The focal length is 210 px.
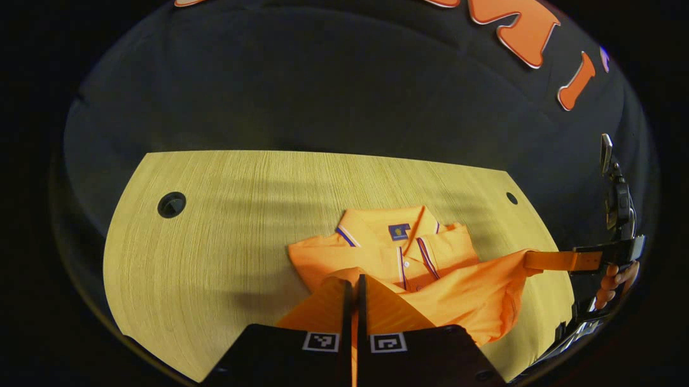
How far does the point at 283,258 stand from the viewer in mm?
245

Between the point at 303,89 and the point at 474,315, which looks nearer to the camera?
the point at 474,315

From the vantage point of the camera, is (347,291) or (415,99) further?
(415,99)

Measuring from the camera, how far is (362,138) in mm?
376

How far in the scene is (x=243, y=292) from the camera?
19.9 cm

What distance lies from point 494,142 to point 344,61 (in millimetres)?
438

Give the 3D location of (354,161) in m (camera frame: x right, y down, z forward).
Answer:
(0.019, -0.076, 0.413)

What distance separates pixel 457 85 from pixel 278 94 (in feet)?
0.953

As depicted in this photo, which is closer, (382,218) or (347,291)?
(347,291)

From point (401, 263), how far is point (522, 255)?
0.187 metres

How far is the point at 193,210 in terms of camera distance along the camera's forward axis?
259 mm

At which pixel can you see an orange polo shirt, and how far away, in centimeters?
(374,255), 26.6 centimeters

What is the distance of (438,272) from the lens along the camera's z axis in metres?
0.263

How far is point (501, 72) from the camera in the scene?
0.219 meters

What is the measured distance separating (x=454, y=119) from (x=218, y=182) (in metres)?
0.463

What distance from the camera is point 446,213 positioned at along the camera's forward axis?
365 millimetres

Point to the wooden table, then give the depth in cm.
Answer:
[221, 245], 23.4 cm

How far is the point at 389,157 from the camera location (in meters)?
0.444

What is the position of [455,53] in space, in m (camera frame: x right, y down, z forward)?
(0.163, -0.241, 0.201)
